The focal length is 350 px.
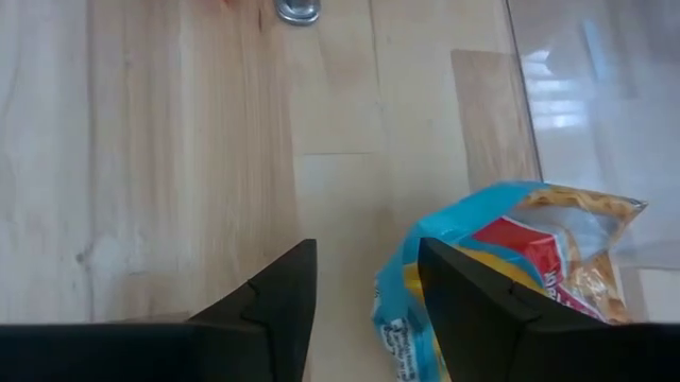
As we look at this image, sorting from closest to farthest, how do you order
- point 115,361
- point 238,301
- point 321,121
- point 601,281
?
point 115,361
point 238,301
point 601,281
point 321,121

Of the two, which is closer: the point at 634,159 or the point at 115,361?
the point at 115,361

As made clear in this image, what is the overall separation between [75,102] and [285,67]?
0.270ft

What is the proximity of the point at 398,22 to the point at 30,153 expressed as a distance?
0.17m

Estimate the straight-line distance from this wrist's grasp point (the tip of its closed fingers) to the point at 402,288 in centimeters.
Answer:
1.6

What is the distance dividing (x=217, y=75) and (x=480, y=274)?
12.8 cm

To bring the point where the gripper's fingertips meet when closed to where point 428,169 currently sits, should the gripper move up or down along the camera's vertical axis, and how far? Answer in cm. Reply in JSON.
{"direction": "up", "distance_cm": 3.1}

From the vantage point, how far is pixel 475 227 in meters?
0.12

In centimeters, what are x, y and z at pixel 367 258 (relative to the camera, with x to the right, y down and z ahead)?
(1.1, 2.8, 15.2)

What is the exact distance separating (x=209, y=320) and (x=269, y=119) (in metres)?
0.11

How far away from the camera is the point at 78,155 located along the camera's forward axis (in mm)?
126

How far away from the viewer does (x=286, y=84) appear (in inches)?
6.03

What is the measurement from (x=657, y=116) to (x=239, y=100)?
257mm

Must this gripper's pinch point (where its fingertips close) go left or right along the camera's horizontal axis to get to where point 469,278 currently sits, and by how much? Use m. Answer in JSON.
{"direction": "right", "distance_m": 0.018}

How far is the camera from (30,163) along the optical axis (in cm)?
12.2

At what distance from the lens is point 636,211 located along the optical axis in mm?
126

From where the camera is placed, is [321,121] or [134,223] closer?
[134,223]

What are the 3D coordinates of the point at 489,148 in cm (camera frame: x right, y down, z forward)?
(7.7, -2.4, 17.9)

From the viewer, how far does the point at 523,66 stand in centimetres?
19.3

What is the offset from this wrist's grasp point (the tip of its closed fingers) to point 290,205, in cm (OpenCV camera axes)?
(-3.2, -1.4, 3.6)

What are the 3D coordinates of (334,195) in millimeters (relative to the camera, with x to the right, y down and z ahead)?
(-3, 1, 152)

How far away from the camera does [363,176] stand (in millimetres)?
157

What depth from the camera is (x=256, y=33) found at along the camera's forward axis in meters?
0.15

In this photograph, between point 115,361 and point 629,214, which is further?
point 629,214

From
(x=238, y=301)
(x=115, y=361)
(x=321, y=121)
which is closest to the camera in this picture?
(x=115, y=361)

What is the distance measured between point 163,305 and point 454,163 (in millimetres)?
142

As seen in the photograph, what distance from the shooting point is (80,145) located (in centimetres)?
12.7
